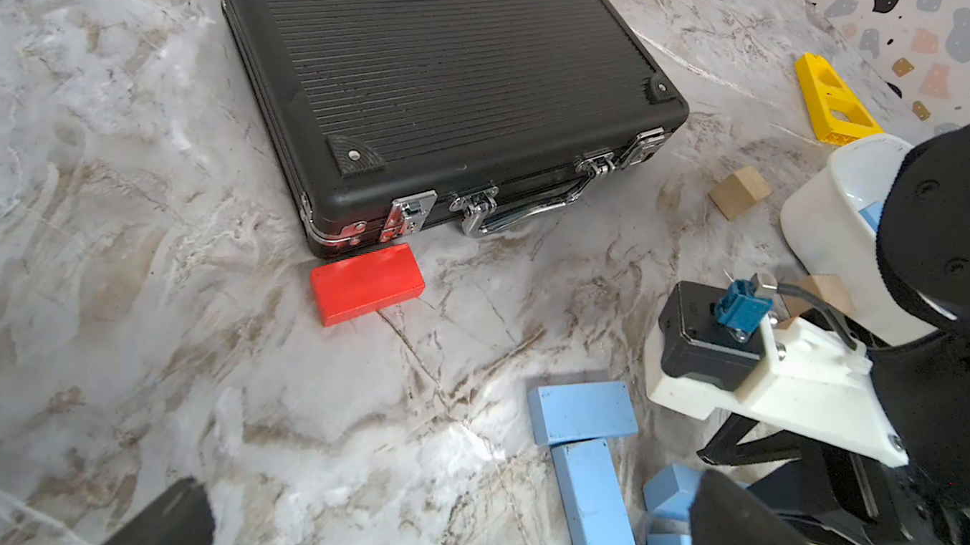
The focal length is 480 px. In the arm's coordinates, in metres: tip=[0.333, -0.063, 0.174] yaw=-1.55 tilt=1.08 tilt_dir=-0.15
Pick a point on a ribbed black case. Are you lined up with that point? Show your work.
Ribbed black case: pixel (461, 87)
Spot straight below the gripper: (346, 537)
Error right in the picture ≈ 0.037 m
Error up in the picture ≈ 0.223 m
Picture right, in the arm's axes = (cos(yaw), sin(yaw)) = (cos(-1.55), sin(-1.55)) = (0.021, -1.000)
Picture up, in the arm's axes = (-sin(yaw), cos(yaw)) = (1.000, 0.021)
Move = error right * picture right + error up * picture up = 0.037 * (0.021, -1.000) + 0.223 * (1.000, 0.021) = (0.224, -0.032) m
Goal = tip + move = (0.333, -0.063) + (0.224, -0.032) = (0.557, -0.095) m
Length of the move = sqrt(0.224^2 + (-0.032)^2) = 0.226 m
Lined up (within 0.02 m)? 0.226 >= 0.02, so no
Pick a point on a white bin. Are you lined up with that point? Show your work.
White bin: pixel (828, 233)
Spot straight below the gripper: (346, 537)
Error right in the picture ≈ 0.352 m
Error up in the picture ≈ 0.195 m
Picture right, in the arm's axes = (cos(yaw), sin(yaw)) = (cos(-1.55), sin(-1.55)) = (0.021, -1.000)
Picture up, in the arm's axes = (-sin(yaw), cos(yaw)) = (1.000, 0.021)
Move = error right * picture right + error up * picture up = 0.352 * (0.021, -1.000) + 0.195 * (1.000, 0.021) = (0.202, -0.348) m
Goal = tip + move = (0.333, -0.063) + (0.202, -0.348) = (0.535, -0.411) m
Length of the move = sqrt(0.202^2 + (-0.348)^2) = 0.402 m
Lined up (within 0.02 m)? 0.402 >= 0.02, so no
